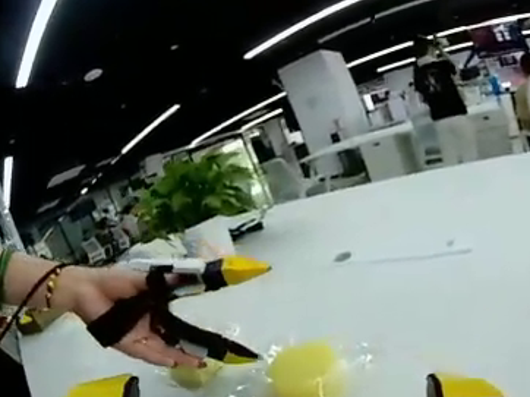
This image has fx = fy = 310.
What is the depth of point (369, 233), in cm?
65.6
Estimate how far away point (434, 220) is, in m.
0.58
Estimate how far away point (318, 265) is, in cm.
60.5
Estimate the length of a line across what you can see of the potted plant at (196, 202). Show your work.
Actual size ≈ 25.3 cm
Edges: (182, 232), (221, 153)
Size in pixels = √((221 - 182)² + (232 - 153)²) = 88 px
